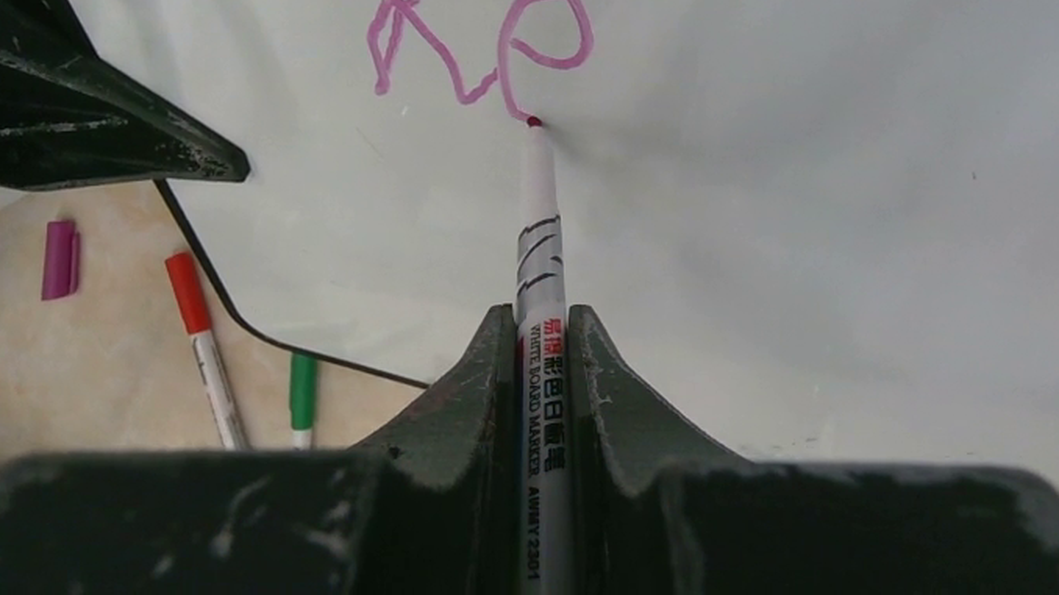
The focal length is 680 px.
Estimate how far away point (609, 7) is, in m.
0.145
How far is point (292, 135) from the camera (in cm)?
20.4
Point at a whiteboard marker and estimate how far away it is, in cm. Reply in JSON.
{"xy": [541, 294], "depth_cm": 13.3}
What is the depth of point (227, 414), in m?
0.344
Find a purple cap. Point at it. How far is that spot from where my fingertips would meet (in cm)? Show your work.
Where the fingertips would meet: pixel (549, 318), depth ≈ 14.9 cm
Purple cap: pixel (63, 239), depth ≈ 34.7 cm
Forward = object depth - fingertip depth = 34.7 - 14.9 = 19.8 cm
Right of the fingertips ≈ -25.8 cm
Down from the fingertips ≈ -1.3 cm
Total distance = √(forward² + right² + down²) = √(19.8² + (-25.8)² + (-1.3)²) = 32.5 cm
